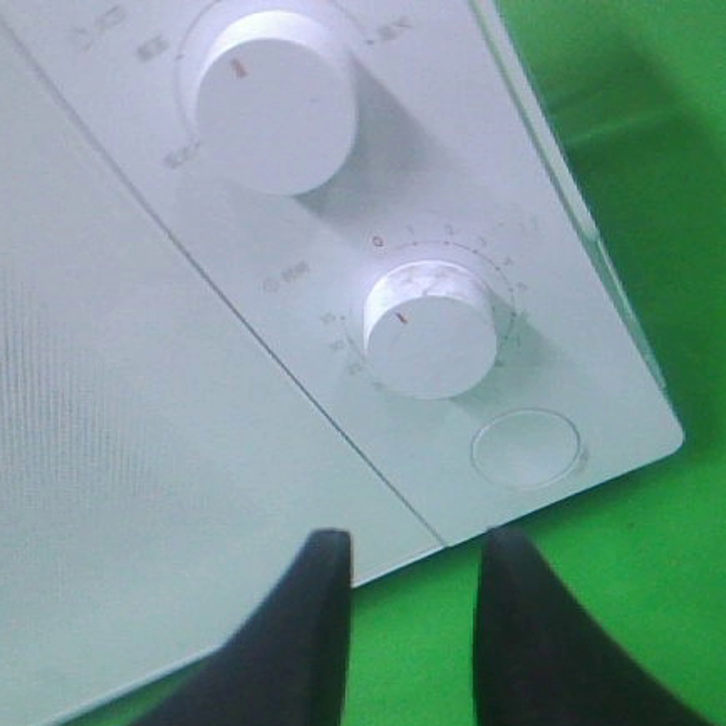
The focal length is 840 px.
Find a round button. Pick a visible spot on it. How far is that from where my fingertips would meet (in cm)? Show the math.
Where the fingertips would meet: at (416, 589), depth ≈ 12.0 cm
Round button: at (527, 448), depth ≈ 26.0 cm
Forward = object depth − fingertip depth = 26.0 − 12.0 = 14.0 cm
Right of the fingertips ≈ 3.5 cm
Down from the fingertips ≈ -0.7 cm
Straight-line distance = √(forward² + right² + down²) = √(14.0² + 3.5² + (-0.7)²) = 14.4 cm
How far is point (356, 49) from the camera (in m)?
0.19
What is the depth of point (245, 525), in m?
0.28
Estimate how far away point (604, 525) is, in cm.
28.5
